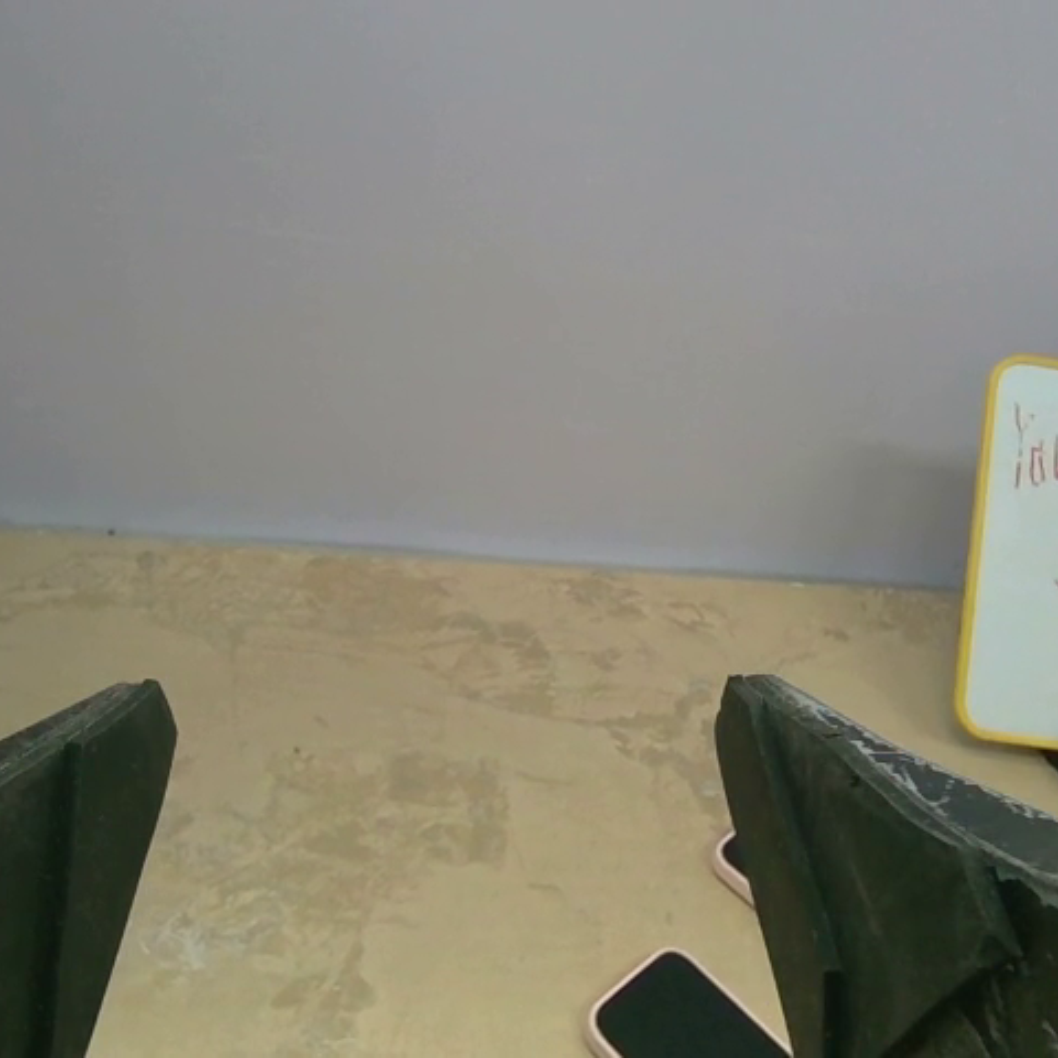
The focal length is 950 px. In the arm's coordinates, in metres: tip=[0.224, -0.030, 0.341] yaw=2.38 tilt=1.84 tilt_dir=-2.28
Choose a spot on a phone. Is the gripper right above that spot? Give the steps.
Phone: at (666, 1015)
Spot straight below the gripper: below the image
Gap right in the image ~ 0.150 m
Gap up in the image ~ 0.156 m
Image right, in the arm's axes = (cos(yaw), sin(yaw)) = (cos(2.38), sin(2.38)) = (-0.724, 0.690)
Image up, in the arm's axes = (-sin(yaw), cos(yaw)) = (-0.690, -0.724)
Move = gap right * image right + gap up * image up = 0.150 * (-0.724, 0.690) + 0.156 * (-0.690, -0.724) = (-0.216, -0.009) m
Target = tip + move = (0.224, -0.030) + (-0.216, -0.009) = (0.008, -0.039) m
Distance to move = sqrt((-0.216)**2 + (-0.009)**2) = 0.216 m
Lined up (within 0.02 m)? 0.216 >= 0.02, so no
